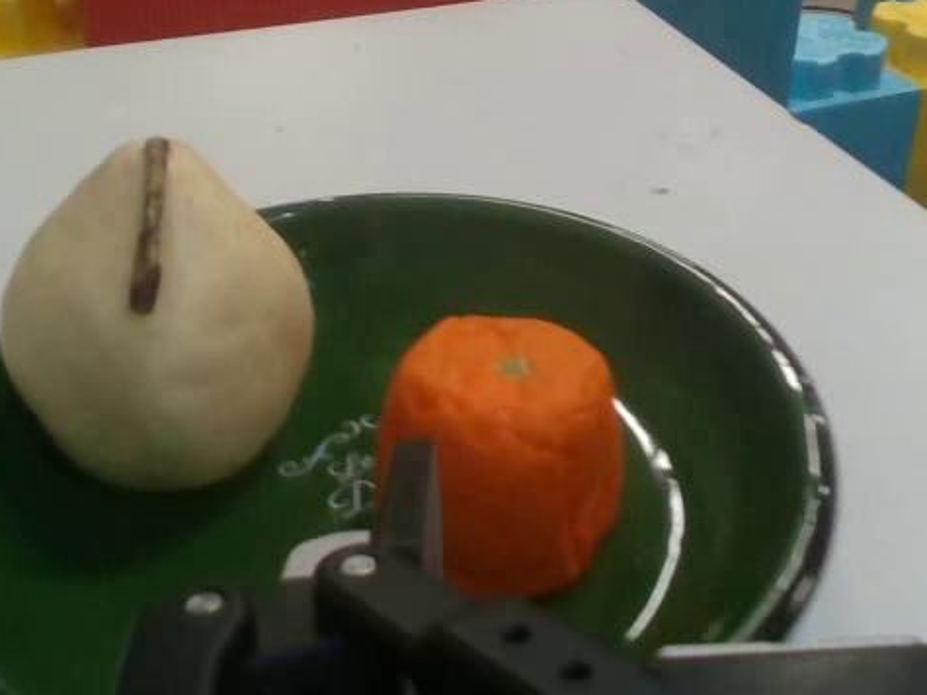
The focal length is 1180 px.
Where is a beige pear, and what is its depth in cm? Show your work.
Position in the image: (159, 311)
Edge pixels: (46, 219), (267, 440)
Apparent size = √((267 - 46)² + (440 - 219)²) = 313 px
Actual size ≈ 7.9 cm
Depth = focal length · actual size / apparent size = 1180 · 7.9 / 313 = 29.8 cm
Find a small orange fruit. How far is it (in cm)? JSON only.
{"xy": [510, 395], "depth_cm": 27.2}
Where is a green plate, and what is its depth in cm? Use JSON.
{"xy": [30, 559], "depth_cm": 28.6}
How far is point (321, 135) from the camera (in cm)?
50.8
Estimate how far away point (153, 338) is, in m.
0.274
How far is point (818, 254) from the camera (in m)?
0.427
